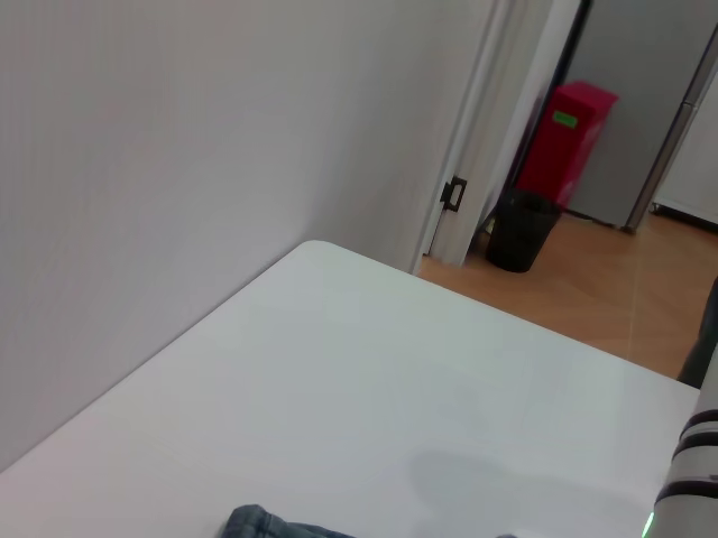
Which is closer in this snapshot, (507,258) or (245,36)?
(245,36)

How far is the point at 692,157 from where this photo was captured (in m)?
2.86

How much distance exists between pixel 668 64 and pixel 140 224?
244.4cm

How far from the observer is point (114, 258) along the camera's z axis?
1.522 feet

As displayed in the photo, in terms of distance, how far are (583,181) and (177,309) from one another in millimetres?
2427

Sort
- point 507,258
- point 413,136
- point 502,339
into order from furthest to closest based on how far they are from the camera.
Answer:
point 507,258, point 413,136, point 502,339

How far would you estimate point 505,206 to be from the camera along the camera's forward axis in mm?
2242

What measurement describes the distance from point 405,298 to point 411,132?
1.289ft

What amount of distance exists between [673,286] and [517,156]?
0.74 meters

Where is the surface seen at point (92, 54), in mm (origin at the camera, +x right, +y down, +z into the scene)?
(-139, -117, 371)

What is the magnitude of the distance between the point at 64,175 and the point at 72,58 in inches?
2.58

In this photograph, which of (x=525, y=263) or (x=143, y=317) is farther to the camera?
(x=525, y=263)

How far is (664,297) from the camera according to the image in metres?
2.42

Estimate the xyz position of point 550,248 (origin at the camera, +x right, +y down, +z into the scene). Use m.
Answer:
(0.744, -0.088, 2.568)

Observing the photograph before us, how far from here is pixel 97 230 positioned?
0.43 m

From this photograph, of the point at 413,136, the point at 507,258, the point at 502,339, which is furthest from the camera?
the point at 507,258

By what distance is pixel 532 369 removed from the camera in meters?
0.67

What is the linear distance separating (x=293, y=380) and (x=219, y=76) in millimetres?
253

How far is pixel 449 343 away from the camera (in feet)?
2.22

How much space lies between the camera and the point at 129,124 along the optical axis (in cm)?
42.2

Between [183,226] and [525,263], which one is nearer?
[183,226]

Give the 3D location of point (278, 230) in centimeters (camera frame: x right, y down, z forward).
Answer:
(-7.5, -4.3, 70.7)

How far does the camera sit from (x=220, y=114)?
51.4 cm
